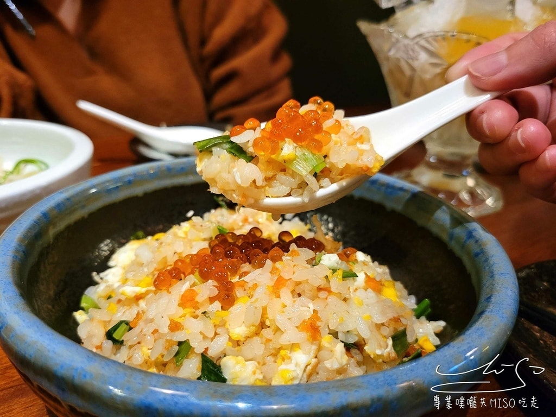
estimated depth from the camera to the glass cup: 357 millimetres
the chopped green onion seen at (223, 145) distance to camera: 220 millimetres
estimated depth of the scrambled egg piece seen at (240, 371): 185 millimetres
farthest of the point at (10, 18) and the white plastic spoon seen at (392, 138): the point at (10, 18)
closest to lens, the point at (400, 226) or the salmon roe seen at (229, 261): the salmon roe seen at (229, 261)
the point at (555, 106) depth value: 273 millimetres
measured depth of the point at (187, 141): 380 millimetres
